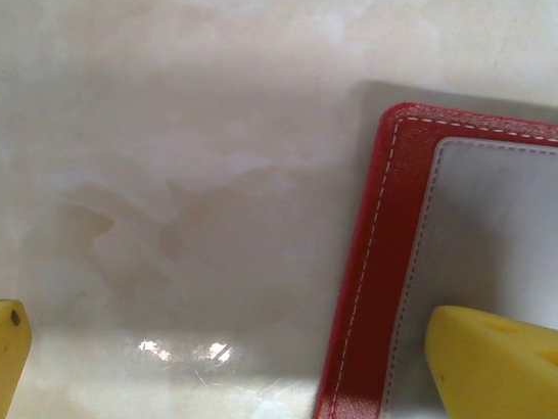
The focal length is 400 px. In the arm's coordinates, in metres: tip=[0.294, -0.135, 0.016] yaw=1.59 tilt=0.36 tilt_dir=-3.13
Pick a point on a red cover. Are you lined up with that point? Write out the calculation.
Red cover: at (411, 128)
Spot straight below the gripper: (227, 311)
Offset right in the picture ≈ 0.041 m
Offset up in the picture ≈ 0.045 m
Picture right, in the arm's axes = (cos(yaw), sin(yaw)) = (cos(1.59), sin(1.59)) = (-0.019, 1.000)
Picture up, in the arm's axes = (-sin(yaw), cos(yaw)) = (-1.000, -0.019)
Move = offset right · picture right + offset up · picture up = 0.041 · (-0.019, 1.000) + 0.045 · (-1.000, -0.019) = (-0.046, 0.040) m
Goal = tip + move = (0.294, -0.135) + (-0.046, 0.040) = (0.248, -0.095) m
Length of the move = √((-0.046)² + 0.040²) = 0.061 m
Lined up (within 0.02 m)? 0.061 ≥ 0.02, so no
